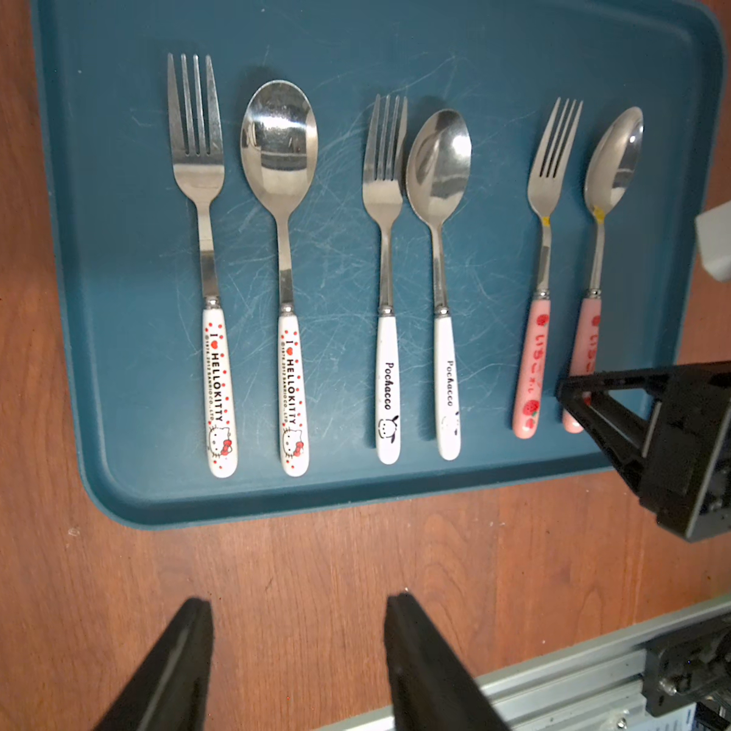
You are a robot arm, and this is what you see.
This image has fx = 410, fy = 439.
Operator: How far apart sideways are the gripper tips and the round spoon near (x=439, y=158), and in what direction?
Robot: 67 millimeters right.
Operator: I'm aiming for the blue tray near (x=479, y=56): left or right from here?
Robot: Right.
Operator: if the hand moves 400 millimeters straight ahead, does it still fall short of the blue tray near (x=479, y=56)
(Y/N)
Robot: N.
